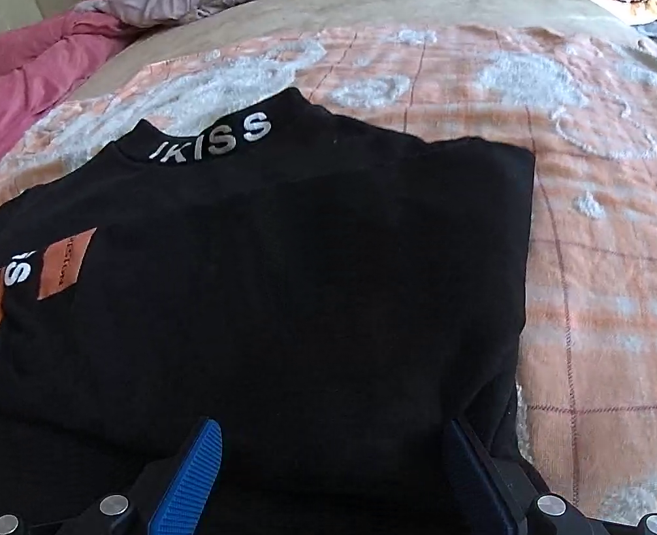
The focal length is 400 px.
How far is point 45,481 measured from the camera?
0.12 m

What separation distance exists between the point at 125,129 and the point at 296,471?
14.65 inches

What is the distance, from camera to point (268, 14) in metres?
0.66

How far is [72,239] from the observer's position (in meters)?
0.21

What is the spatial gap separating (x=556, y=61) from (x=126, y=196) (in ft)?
1.27

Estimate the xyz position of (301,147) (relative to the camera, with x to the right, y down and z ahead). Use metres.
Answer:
(-0.016, -0.070, 0.227)

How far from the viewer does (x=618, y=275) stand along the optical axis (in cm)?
14.1

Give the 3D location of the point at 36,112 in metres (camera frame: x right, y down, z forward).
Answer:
(-0.566, -0.329, 0.594)

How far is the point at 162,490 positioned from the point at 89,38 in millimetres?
1126

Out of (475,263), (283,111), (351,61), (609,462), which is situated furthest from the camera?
(351,61)

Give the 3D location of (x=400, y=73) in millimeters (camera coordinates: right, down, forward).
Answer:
(60, -168, 313)

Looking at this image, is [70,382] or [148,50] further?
[148,50]

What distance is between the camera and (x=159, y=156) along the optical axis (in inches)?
10.23

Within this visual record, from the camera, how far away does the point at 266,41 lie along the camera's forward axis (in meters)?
0.46

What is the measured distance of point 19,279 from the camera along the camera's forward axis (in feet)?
0.66

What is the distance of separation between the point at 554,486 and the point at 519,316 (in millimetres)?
57

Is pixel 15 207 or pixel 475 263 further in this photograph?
pixel 15 207

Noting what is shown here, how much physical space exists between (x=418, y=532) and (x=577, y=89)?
1.096 ft

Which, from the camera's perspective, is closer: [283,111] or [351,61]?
[283,111]

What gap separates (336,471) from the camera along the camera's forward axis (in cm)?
10.3

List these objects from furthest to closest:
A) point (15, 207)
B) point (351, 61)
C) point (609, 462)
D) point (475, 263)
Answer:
point (351, 61) > point (15, 207) > point (475, 263) > point (609, 462)

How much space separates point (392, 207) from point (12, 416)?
8.21 inches

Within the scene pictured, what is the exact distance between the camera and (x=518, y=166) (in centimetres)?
17.1
